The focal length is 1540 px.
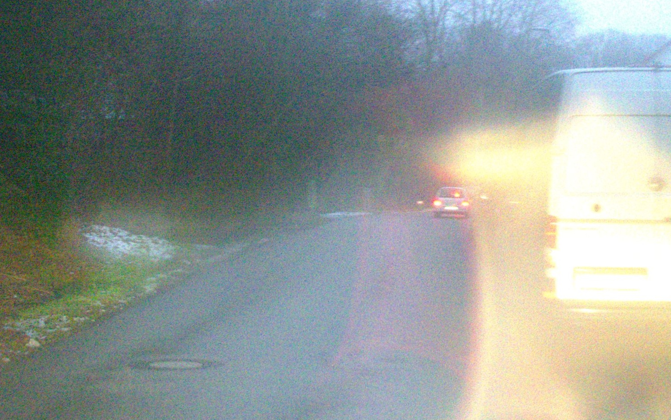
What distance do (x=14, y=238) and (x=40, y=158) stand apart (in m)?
2.07

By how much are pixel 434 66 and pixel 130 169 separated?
1690 centimetres

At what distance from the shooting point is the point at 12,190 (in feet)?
68.8

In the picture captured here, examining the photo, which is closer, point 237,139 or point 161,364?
point 161,364

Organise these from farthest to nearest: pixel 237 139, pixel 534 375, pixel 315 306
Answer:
pixel 237 139, pixel 315 306, pixel 534 375

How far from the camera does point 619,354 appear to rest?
12.8m

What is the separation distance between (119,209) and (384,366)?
1750 centimetres

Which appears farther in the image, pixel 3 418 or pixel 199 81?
pixel 199 81

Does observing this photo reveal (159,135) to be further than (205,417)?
Yes

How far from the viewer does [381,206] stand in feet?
243

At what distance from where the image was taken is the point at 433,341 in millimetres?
14930

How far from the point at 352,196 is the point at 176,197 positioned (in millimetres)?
38033

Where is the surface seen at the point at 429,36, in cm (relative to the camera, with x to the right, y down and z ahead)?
(296, -543, 4842)

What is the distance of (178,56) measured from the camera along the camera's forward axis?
35.9 meters

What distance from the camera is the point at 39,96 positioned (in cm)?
2048

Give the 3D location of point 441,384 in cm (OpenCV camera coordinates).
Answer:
(81, 132, 1175)

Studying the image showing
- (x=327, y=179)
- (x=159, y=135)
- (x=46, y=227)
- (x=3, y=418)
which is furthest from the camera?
(x=327, y=179)

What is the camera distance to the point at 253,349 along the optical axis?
14.2 metres

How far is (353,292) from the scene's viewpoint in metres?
21.3

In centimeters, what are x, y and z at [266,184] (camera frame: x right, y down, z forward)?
(-240, -88, 5376)

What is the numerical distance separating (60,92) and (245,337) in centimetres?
718

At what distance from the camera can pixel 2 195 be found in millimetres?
20837

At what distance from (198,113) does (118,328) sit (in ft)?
71.9
